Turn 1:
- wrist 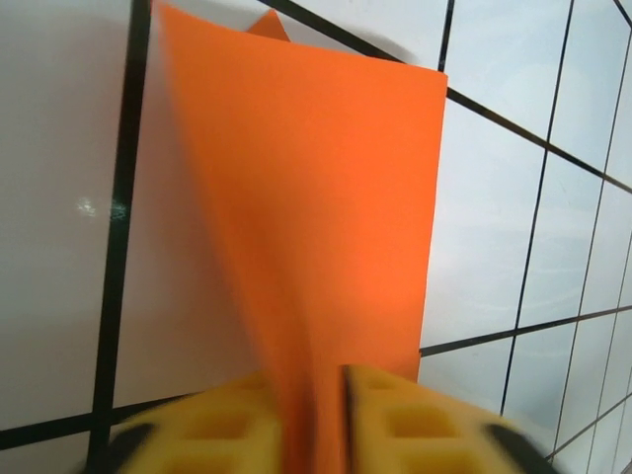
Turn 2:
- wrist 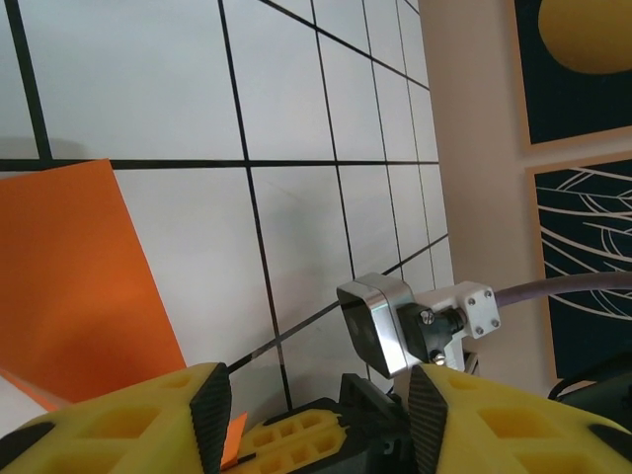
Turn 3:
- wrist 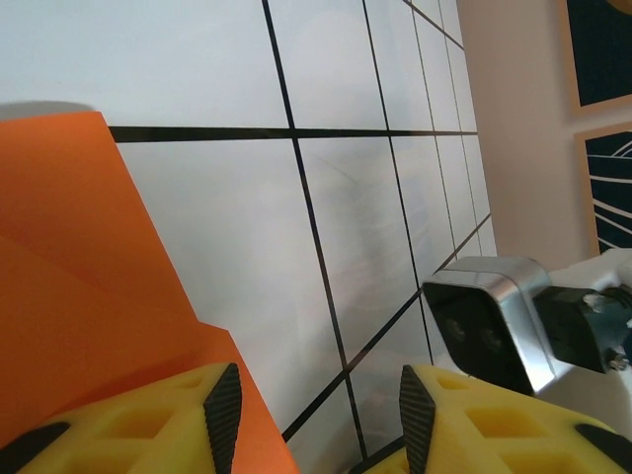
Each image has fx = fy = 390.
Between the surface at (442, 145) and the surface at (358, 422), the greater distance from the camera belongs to the surface at (442, 145).
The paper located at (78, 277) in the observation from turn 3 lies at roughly 7.7 cm from the camera.
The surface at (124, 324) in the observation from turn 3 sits 8.3 cm from the camera.
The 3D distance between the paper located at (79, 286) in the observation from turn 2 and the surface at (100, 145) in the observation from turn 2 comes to 5.4 cm.
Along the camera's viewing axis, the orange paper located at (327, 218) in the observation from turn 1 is 11.0 cm out.
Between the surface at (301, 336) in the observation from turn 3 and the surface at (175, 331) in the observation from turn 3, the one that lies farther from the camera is the surface at (301, 336) in the observation from turn 3.
